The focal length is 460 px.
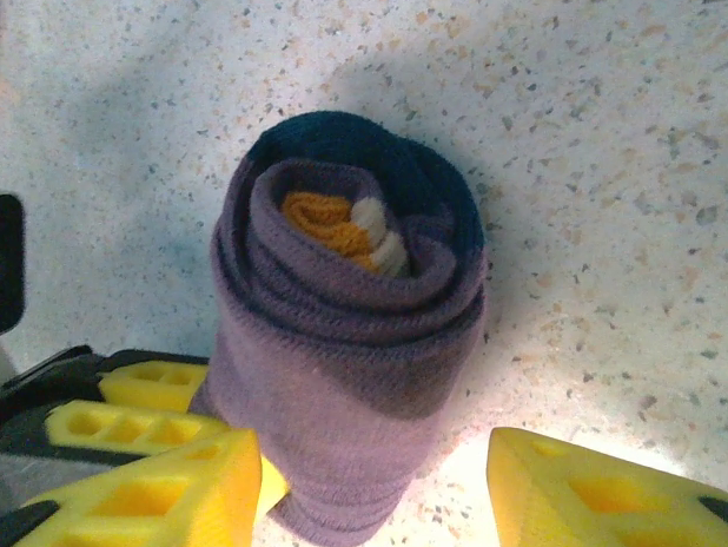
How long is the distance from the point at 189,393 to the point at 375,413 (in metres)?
0.08

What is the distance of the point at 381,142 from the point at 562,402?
0.07 metres

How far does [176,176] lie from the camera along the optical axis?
189mm

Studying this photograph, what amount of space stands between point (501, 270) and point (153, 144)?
156 millimetres

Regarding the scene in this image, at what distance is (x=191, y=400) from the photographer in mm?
138

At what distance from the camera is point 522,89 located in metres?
0.10

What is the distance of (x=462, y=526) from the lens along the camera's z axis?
13.2 cm

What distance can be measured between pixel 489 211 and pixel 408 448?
0.06 meters

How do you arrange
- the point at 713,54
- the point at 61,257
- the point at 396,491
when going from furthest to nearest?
the point at 61,257 → the point at 396,491 → the point at 713,54

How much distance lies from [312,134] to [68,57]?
192 mm

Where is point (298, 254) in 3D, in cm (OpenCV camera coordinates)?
(-1.1, -0.3, 8.1)

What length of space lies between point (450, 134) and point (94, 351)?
24.6 cm

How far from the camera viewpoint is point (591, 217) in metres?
0.10

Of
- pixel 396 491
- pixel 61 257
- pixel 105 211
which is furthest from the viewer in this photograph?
pixel 61 257

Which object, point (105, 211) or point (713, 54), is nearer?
point (713, 54)

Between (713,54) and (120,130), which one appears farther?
(120,130)

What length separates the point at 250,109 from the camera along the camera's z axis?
15.7 centimetres

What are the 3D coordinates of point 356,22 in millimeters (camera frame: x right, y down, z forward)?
(-2, -68, 127)

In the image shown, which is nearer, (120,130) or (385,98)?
(385,98)

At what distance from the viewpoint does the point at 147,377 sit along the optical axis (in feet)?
0.49

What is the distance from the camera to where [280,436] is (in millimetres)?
97

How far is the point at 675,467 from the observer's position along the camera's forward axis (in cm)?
9.7

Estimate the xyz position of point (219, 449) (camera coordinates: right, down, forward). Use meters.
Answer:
(-0.025, 0.031, 0.080)
